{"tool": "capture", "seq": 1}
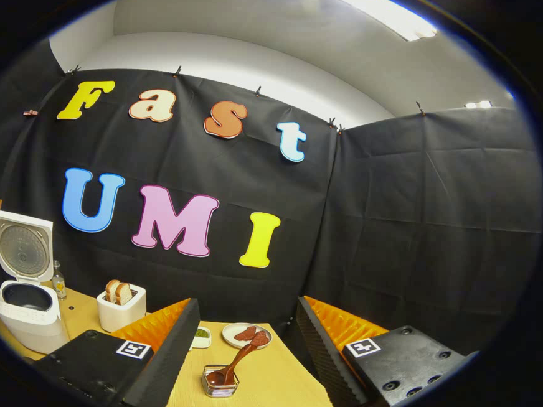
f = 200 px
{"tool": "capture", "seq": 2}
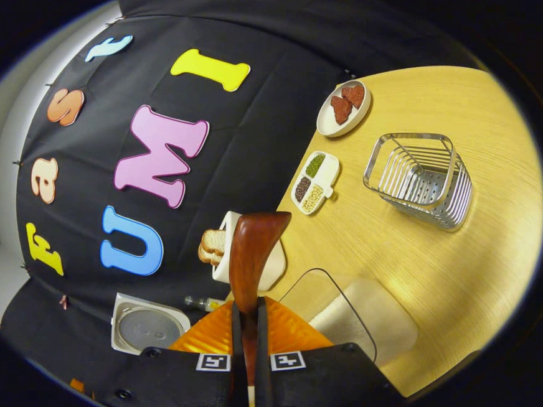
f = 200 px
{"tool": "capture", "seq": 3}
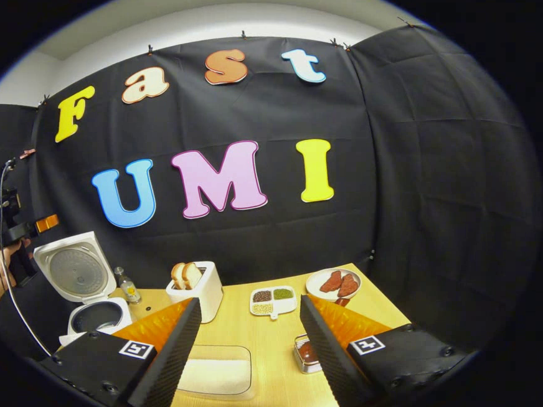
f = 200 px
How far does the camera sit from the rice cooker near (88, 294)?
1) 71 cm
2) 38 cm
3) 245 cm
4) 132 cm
2
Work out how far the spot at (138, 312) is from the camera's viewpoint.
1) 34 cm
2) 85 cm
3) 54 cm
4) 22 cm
3
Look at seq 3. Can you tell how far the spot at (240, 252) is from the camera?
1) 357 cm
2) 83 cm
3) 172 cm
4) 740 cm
2
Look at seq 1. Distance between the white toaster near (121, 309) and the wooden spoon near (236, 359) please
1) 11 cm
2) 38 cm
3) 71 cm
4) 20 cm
2
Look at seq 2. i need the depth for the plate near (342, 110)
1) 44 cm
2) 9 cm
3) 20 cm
1
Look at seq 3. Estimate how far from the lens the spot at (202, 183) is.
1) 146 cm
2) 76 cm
2
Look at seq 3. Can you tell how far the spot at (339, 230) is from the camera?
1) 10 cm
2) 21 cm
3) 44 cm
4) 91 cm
4
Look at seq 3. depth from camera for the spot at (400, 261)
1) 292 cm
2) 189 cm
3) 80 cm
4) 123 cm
3
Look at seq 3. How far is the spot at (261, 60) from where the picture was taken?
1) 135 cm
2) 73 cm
2
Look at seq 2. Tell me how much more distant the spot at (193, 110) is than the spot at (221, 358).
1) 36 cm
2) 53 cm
2
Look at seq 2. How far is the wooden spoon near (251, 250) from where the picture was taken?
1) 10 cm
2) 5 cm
1
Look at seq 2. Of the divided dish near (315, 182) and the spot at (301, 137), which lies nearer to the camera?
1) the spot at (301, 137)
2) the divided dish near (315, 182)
2
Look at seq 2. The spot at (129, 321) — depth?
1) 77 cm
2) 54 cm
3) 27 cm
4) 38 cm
4
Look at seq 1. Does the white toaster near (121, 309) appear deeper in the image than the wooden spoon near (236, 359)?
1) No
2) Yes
2
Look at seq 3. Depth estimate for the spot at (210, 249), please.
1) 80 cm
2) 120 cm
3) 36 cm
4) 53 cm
1
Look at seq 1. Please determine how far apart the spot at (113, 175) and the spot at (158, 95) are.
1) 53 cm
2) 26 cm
1
